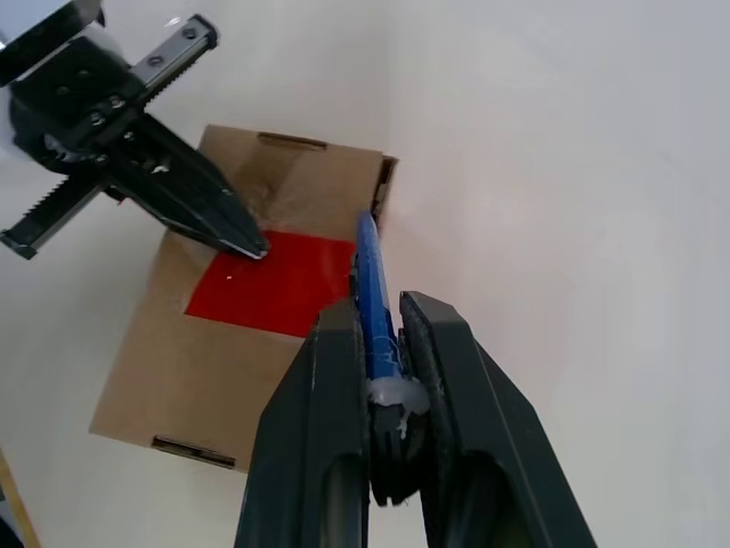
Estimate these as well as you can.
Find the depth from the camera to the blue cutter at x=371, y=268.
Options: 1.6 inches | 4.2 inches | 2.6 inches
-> 4.2 inches
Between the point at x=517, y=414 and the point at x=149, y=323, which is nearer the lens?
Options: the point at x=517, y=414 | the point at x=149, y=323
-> the point at x=517, y=414
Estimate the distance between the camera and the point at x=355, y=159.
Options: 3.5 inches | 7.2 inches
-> 7.2 inches
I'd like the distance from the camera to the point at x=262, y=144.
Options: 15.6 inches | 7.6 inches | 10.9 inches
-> 7.6 inches
